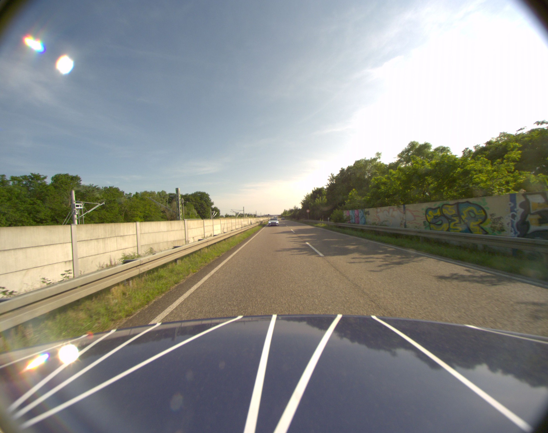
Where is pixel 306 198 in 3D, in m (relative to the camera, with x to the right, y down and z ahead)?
(10.64, -6.99, 66.35)

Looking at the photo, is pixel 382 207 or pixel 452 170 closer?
pixel 452 170

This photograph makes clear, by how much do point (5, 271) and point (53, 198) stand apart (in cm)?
4418

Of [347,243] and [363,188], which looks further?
[363,188]

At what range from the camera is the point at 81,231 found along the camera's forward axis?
37.8 feet

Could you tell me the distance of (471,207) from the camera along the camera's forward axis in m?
8.59

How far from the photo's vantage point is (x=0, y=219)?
27914 millimetres

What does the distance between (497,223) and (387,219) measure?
7.70 m

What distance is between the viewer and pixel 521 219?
22.4 ft

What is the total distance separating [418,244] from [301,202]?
5676cm

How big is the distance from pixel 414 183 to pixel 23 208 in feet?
176

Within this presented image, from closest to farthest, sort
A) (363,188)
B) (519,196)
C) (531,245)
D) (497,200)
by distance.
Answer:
1. (531,245)
2. (519,196)
3. (497,200)
4. (363,188)

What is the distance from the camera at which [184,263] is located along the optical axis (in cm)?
700

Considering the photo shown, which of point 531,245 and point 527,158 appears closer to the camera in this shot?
point 531,245

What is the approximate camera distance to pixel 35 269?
30.3ft

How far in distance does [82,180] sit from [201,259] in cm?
9844

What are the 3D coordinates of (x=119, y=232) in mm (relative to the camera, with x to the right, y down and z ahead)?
(-11560, 1060, 14335)

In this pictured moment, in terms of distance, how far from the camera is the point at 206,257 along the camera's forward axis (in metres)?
7.48

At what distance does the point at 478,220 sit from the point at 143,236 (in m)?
21.8

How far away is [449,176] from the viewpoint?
1109 cm

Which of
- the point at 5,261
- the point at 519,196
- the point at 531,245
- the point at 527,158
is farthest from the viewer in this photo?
the point at 527,158

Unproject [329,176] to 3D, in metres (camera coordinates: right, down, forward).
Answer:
(11.56, -8.98, 40.63)

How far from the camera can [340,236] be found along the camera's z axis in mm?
13382
